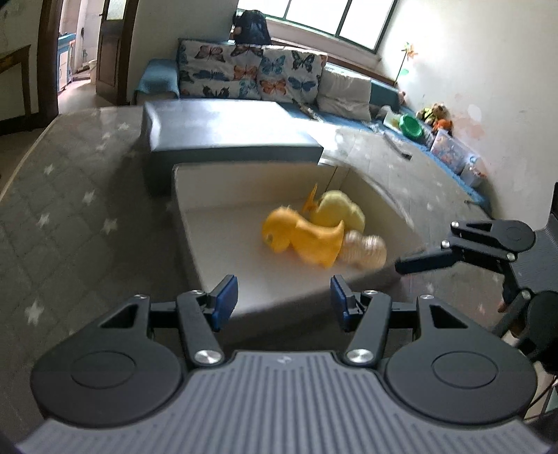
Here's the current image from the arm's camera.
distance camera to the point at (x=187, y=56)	60 in
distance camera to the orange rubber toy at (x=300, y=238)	12 in
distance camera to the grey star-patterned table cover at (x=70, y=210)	11 in
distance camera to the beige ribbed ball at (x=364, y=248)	13 in
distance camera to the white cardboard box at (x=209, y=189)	13 in
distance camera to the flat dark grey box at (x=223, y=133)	15 in
